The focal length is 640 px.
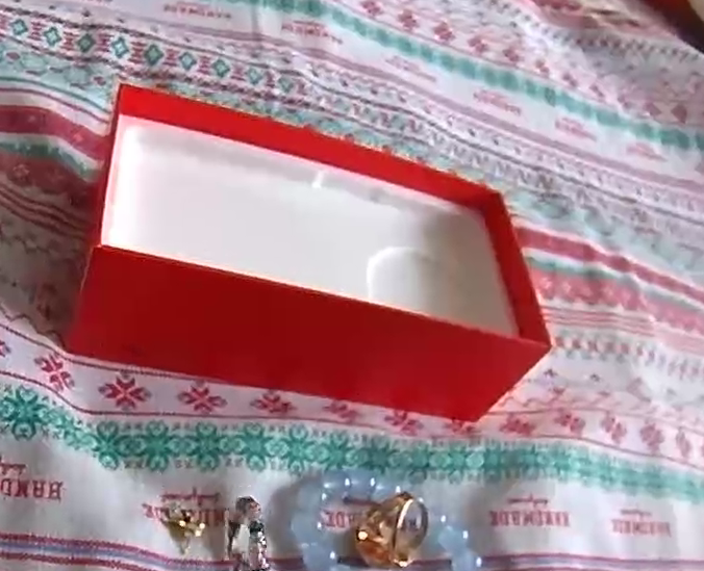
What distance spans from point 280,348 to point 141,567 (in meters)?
0.09

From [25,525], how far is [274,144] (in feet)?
0.61

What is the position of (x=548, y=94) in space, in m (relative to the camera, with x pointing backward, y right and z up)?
(-0.541, 0.146, 0.143)

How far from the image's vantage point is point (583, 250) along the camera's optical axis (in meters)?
0.44

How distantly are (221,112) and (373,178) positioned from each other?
0.07 meters

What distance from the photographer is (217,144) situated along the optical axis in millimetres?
308

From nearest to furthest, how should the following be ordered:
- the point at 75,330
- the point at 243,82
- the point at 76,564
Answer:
the point at 76,564, the point at 75,330, the point at 243,82

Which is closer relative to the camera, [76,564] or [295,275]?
[76,564]

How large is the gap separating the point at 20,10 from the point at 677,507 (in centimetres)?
41.8

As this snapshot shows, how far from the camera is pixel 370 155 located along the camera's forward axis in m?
0.33

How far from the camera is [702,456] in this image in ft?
1.27

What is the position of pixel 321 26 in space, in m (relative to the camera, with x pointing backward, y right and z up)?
(-0.454, -0.016, 0.161)

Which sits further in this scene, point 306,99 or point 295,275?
point 306,99

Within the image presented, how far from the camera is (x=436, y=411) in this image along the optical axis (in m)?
0.32

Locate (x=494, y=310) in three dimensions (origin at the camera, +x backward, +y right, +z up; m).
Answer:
(-0.320, 0.060, -0.010)

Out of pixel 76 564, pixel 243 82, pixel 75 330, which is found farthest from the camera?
pixel 243 82

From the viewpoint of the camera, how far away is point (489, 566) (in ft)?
0.93

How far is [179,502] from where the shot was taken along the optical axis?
246 millimetres

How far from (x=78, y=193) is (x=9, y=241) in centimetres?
5.1

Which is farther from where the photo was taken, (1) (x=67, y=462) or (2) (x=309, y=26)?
(2) (x=309, y=26)

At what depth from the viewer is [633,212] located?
0.52m

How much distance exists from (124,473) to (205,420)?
0.04 m

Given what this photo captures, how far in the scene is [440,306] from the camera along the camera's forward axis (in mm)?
315
